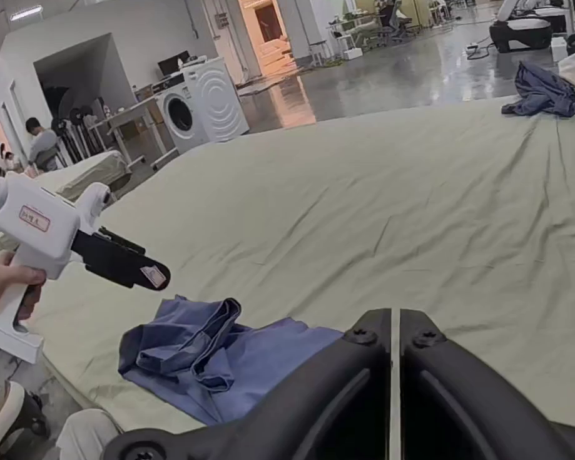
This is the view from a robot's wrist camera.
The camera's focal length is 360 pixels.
Of pixel (253, 215) and pixel (249, 303), which one is farther from the camera? Answer in a sentence.
Answer: Of pixel (249, 303) and pixel (253, 215), the one with the larger depth is pixel (253, 215).
Of pixel (440, 95) and pixel (231, 208), which one is farther from the camera? Answer in a sentence.
Answer: Of pixel (231, 208) and pixel (440, 95), the one with the larger depth is pixel (440, 95).
Of pixel (226, 400) and pixel (343, 248), which one is farther from the camera? Answer in a sentence.
Answer: Of pixel (343, 248) and pixel (226, 400), the one with the larger depth is pixel (343, 248).
Tell me the distance from the viewpoint to pixel (218, 166). Answer in a sentence.
Answer: Pixel (218, 166) appears at a camera distance of 1.295 m.
If you stretched a string from pixel (249, 303) straight to pixel (440, 95), how long would it be? Answer in a sentence.
Answer: The Euclidean distance from pixel (249, 303) to pixel (440, 95) measures 2.774 m.
